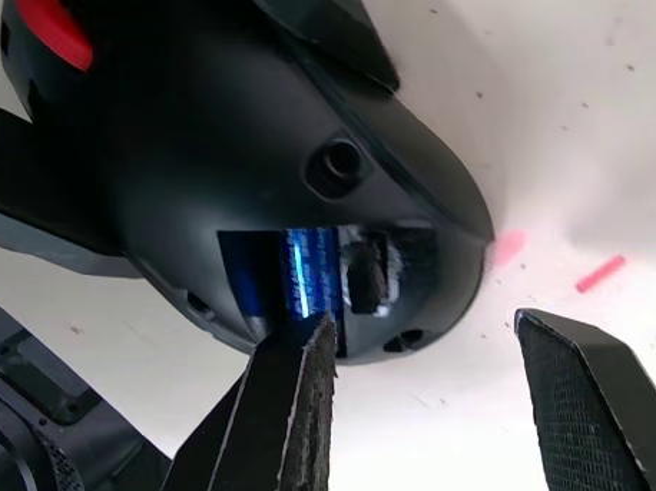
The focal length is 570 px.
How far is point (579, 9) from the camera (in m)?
0.104
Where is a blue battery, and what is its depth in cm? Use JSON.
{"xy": [311, 284], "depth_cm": 11.2}
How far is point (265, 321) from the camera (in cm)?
11.5
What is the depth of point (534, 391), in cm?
9.7
